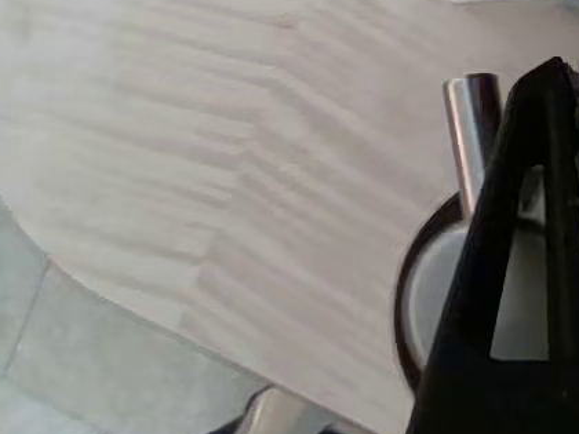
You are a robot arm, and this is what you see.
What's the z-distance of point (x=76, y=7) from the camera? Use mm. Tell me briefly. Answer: By my estimate, point (x=76, y=7) is 456 mm from the camera.
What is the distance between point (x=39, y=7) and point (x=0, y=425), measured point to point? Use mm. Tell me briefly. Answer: Between point (x=39, y=7) and point (x=0, y=425), the distance is 1056 mm.
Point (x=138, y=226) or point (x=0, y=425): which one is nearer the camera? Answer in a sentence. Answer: Of the two, point (x=138, y=226) and point (x=0, y=425), the one nearest the camera is point (x=138, y=226).
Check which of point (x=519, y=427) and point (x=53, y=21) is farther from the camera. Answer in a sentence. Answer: Of point (x=519, y=427) and point (x=53, y=21), the one farther from the camera is point (x=53, y=21).
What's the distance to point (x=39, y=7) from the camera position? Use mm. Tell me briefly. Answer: Measured from the camera, point (x=39, y=7) is 465 mm away.
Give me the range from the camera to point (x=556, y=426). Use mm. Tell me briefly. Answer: Looking through the camera, point (x=556, y=426) is about 76 mm away.
